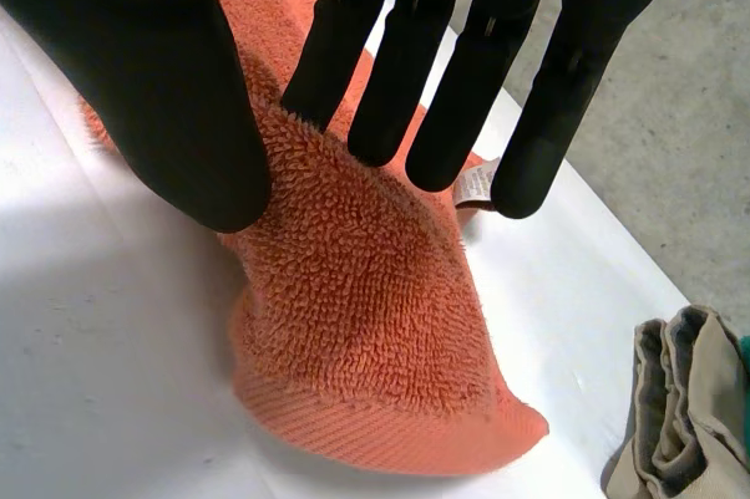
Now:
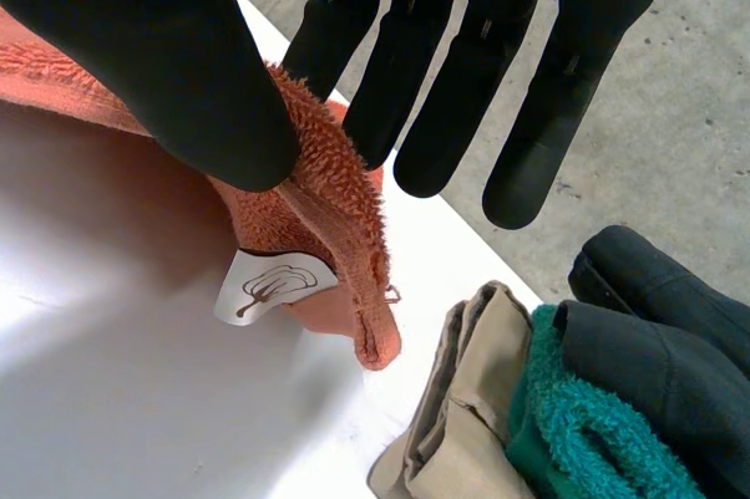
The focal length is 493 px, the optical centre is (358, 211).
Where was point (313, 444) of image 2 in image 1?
[553, 443]
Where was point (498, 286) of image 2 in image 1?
[709, 312]
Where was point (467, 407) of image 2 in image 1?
[714, 434]
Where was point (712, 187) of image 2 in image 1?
out of view
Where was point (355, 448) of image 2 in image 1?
[586, 453]
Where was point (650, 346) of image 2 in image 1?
out of view
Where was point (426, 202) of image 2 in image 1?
[596, 210]
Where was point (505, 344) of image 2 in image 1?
[723, 372]
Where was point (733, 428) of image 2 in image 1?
out of view
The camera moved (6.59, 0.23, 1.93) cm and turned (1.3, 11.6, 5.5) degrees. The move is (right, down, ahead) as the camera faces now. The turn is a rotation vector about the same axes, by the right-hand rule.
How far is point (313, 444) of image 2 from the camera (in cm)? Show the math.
Same point in image 1: (553, 443)
Lens distortion: small
Without the rotation = (553, 443) rotated by (-1.3, -11.6, -5.5) degrees = (467, 428)
Parallax in x = 467 − 313 = 154 px
Pixels from centre = 467 − 358 = 109 px
Depth = (focal length × move right − pixels from centre × move ahead) / parallax = (493 × 6.59 − 109 × 1.93) / 154 = (3248.87 − 210.37) / 154 = 3038.5 / 154 = 19.7 cm
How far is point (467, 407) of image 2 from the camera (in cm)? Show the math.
Same point in image 1: (714, 434)
Lens distortion: small
Without the rotation = (714, 434) rotated by (-1.3, -11.6, -5.5) degrees = (600, 394)
Parallax in x = 600 − 467 = 133 px
Pixels from centre = 600 − 358 = 242 px
Depth = (focal length × move right − pixels from centre × move ahead) / parallax = (493 × 6.59 − 242 × 1.93) / 133 = (3248.87 − 467.06) / 133 = 2781.81 / 133 = 20.9 cm
